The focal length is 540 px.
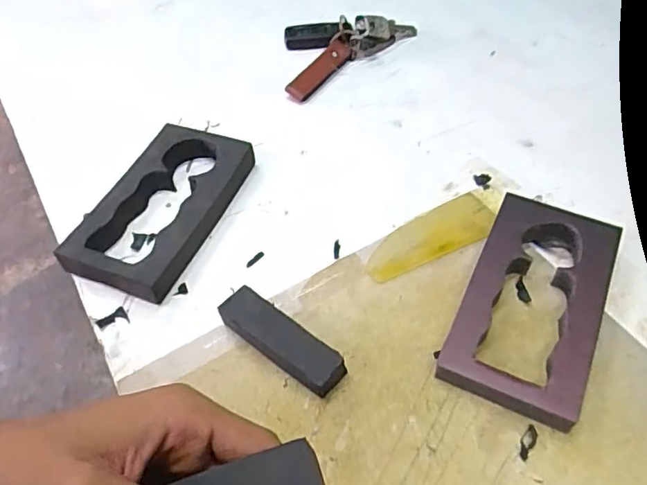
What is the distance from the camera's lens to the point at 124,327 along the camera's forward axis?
14.24 inches

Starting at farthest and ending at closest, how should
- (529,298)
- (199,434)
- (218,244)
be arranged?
1. (218,244)
2. (529,298)
3. (199,434)

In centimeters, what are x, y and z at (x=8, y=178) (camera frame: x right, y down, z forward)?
(-88.2, -17.9, 152.1)

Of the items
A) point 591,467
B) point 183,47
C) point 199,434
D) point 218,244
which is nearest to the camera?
point 199,434

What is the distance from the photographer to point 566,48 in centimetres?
52.0

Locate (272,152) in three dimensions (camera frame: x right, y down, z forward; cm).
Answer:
(-4.3, -7.6, 45.8)

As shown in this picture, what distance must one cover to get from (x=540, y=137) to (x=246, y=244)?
10.02 inches

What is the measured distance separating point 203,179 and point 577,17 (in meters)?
0.416

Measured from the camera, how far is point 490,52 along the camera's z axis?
0.519 meters

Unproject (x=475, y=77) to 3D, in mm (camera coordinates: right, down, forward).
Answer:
(139, -151, 496)

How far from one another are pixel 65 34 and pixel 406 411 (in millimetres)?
588

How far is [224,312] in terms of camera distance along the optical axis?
336mm

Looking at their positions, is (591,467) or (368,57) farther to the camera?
(368,57)

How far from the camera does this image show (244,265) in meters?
0.385

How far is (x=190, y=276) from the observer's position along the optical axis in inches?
15.02

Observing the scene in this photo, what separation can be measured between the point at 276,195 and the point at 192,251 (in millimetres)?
83

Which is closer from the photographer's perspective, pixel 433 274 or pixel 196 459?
pixel 196 459

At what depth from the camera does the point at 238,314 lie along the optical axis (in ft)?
1.093

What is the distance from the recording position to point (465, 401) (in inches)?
12.36

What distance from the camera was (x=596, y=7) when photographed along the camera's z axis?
1.841 ft

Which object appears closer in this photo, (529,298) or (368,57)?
(529,298)

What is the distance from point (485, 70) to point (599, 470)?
0.355 metres

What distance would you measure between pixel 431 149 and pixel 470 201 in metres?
0.066
